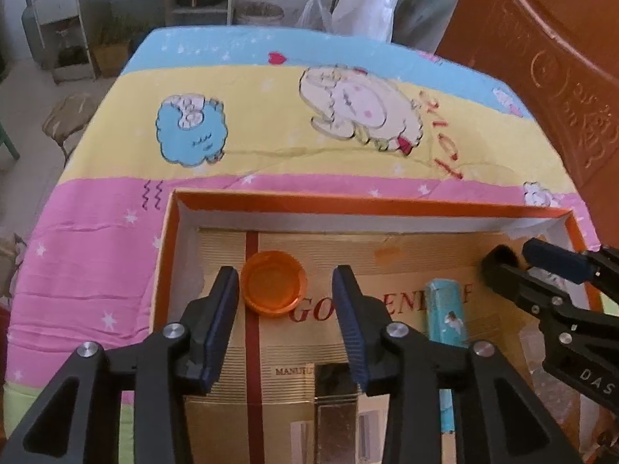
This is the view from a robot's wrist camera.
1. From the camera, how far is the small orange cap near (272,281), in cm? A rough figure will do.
~13 cm
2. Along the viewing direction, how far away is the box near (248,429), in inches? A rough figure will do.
~4 in
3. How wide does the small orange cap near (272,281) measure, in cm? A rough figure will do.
~3 cm
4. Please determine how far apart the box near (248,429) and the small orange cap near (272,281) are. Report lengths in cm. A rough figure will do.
~7 cm
